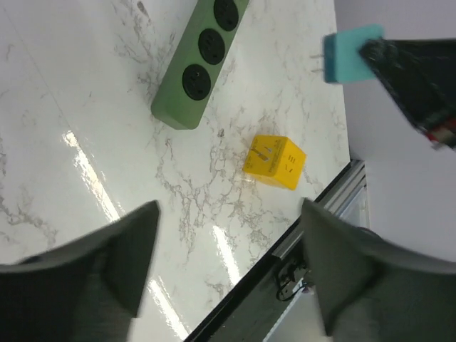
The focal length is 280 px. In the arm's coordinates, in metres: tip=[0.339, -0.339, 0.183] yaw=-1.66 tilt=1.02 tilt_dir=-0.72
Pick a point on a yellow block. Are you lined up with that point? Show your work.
Yellow block: at (274, 160)
Spot straight below the gripper: (109, 176)
Gap right in the image ≈ 0.197 m
Gap up in the image ≈ 0.006 m
Image right, in the arm's axes = (cos(yaw), sin(yaw)) = (cos(-1.66), sin(-1.66)) = (-0.089, -0.996)
Image up, in the arm's axes = (-sin(yaw), cos(yaw)) = (0.996, -0.089)
Move = gap right · image right + gap up · image up = 0.197 · (-0.089, -0.996) + 0.006 · (0.996, -0.089) = (-0.012, -0.197) m
New position = tip + move = (0.339, -0.339) + (-0.012, -0.197) = (0.327, -0.536) m
Length of the move = √((-0.012)² + (-0.197)²) = 0.197 m
Lined up (within 0.02 m)? 0.197 ≥ 0.02, so no
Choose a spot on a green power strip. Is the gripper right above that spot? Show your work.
Green power strip: at (186, 88)
Spot straight below the gripper: (109, 176)
Gap right in the image ≈ 0.070 m
Gap up in the image ≈ 0.087 m
Image right, in the arm's axes = (cos(yaw), sin(yaw)) = (cos(-1.66), sin(-1.66)) = (-0.089, -0.996)
Image up, in the arm's axes = (-sin(yaw), cos(yaw)) = (0.996, -0.089)
Move = gap right · image right + gap up · image up = 0.070 · (-0.089, -0.996) + 0.087 · (0.996, -0.089) = (0.080, -0.077) m
New position = tip + move = (0.339, -0.339) + (0.080, -0.077) = (0.419, -0.416) m
Length of the move = √(0.080² + (-0.077)²) = 0.111 m
Lined up (within 0.02 m)? 0.111 ≥ 0.02, so no
